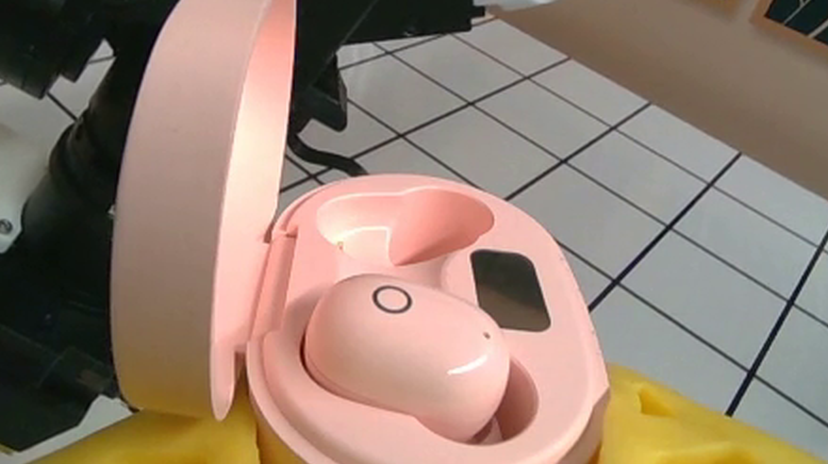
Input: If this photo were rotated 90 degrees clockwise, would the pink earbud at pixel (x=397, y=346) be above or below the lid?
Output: below
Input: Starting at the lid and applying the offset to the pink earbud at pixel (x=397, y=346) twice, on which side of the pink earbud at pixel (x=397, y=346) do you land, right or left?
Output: right
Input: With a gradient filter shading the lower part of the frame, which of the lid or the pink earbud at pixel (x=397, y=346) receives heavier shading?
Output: the pink earbud
